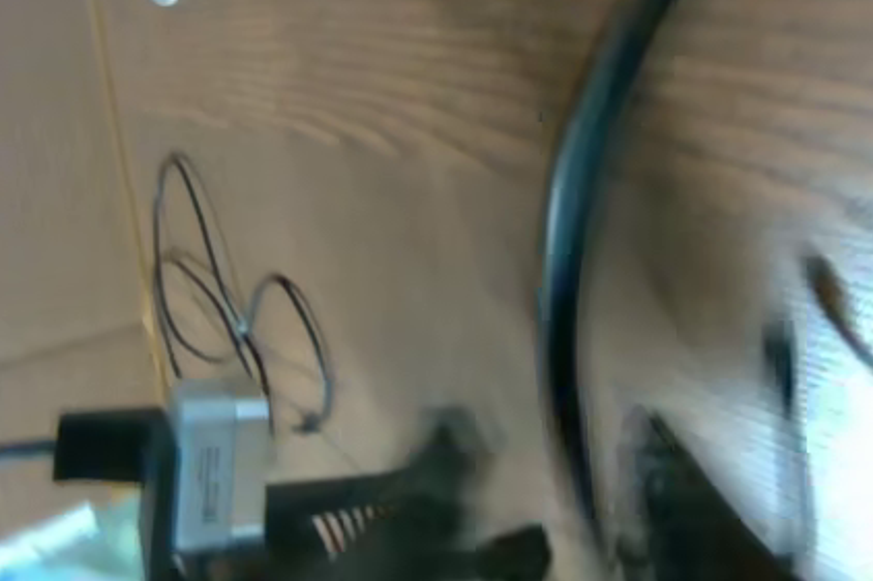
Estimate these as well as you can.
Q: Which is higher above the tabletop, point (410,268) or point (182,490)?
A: point (182,490)
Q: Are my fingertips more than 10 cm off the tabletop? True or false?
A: true
